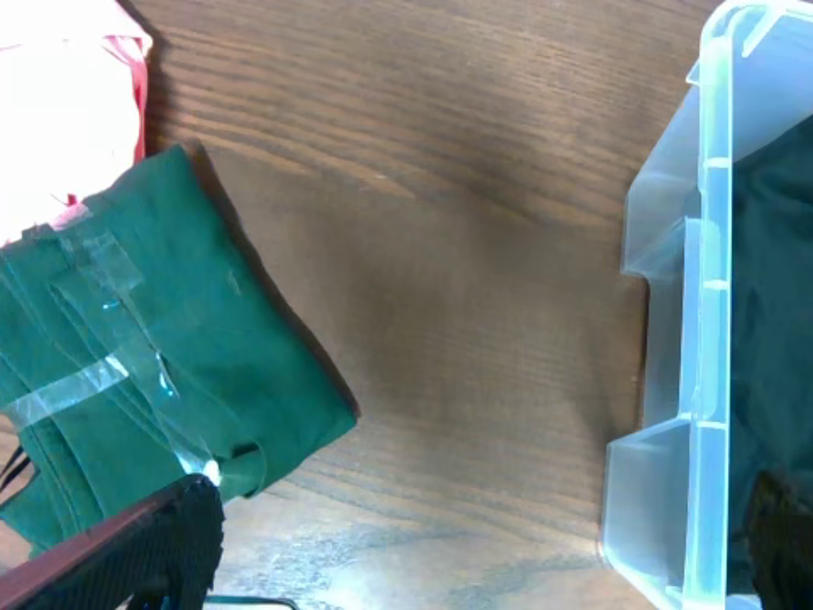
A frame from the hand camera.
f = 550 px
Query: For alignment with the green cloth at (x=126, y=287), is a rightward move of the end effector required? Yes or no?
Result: No
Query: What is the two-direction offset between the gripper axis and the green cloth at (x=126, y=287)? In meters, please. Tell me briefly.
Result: It's 0.159 m left and 0.031 m down.
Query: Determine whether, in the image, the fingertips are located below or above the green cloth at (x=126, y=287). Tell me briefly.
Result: In the image, the fingertips are below the green cloth at (x=126, y=287).
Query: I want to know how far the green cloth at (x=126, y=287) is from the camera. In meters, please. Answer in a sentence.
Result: In this image, the depth of the green cloth at (x=126, y=287) is roughly 0.252 m.
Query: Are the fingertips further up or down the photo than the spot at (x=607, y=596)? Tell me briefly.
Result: The fingertips are further up in the photo.
